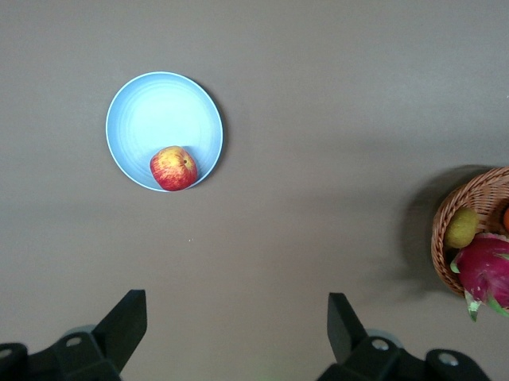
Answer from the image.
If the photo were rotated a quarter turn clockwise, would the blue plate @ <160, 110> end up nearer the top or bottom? top
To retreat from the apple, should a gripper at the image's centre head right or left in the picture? right
